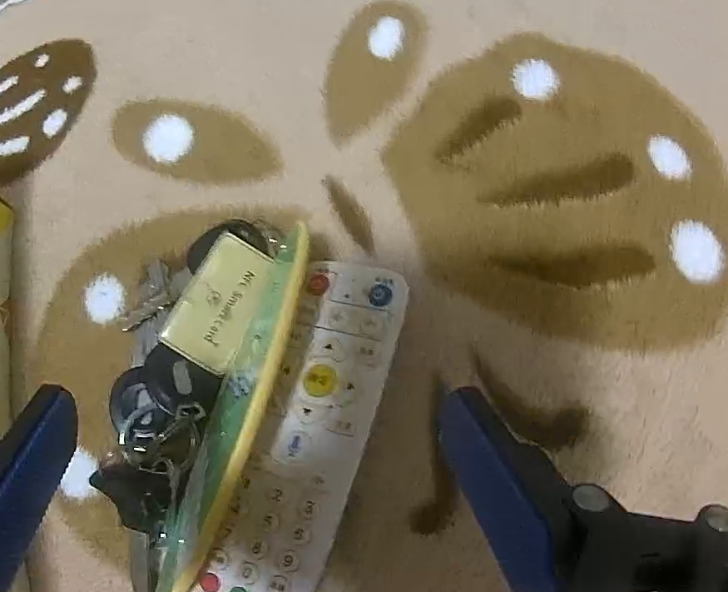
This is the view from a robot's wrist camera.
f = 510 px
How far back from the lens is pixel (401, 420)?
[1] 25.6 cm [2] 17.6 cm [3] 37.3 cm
2

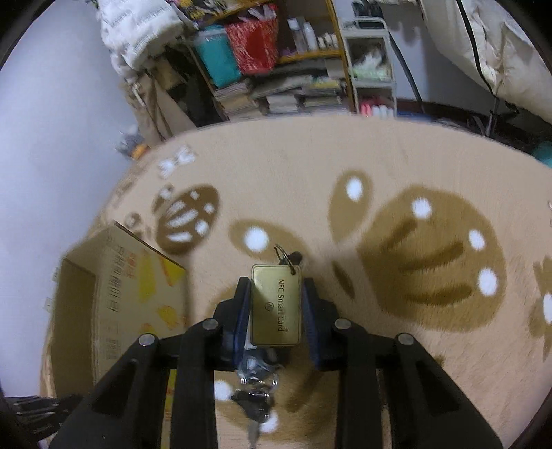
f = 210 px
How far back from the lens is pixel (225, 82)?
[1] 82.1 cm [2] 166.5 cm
1

